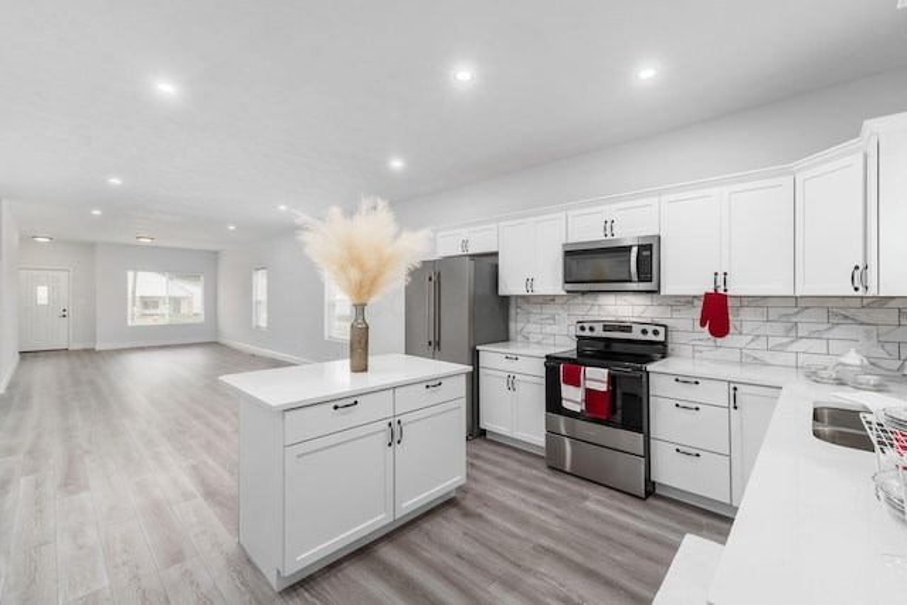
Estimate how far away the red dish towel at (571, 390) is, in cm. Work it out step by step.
Edges: (571, 363), (573, 411)
Actual size ≈ 35.3 cm
Apparent size = √((573 − 571)² + (411 − 363)²) = 48 px
Focal length ≈ 410 px
Depth = focal length × actual size ÷ apparent size = 410 × 35.3 ÷ 48 = 301.5 cm
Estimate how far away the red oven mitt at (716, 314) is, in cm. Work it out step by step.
Edges: (714, 291), (714, 338)
Actual size ≈ 31.4 cm
Apparent size = 338 − 291 = 47 px
Depth = focal length × actual size ÷ apparent size = 410 × 31.4 ÷ 47 = 273.9 cm
